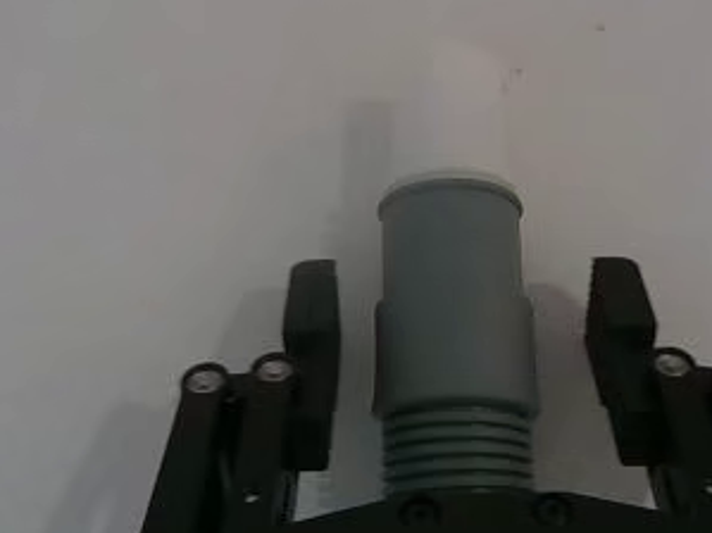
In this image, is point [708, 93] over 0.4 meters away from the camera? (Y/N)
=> N
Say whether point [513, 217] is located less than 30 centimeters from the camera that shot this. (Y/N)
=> Y
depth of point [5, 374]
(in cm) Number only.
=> 19.1
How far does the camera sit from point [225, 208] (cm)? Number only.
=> 20.2
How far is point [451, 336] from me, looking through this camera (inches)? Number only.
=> 6.1
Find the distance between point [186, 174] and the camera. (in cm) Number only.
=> 20.5
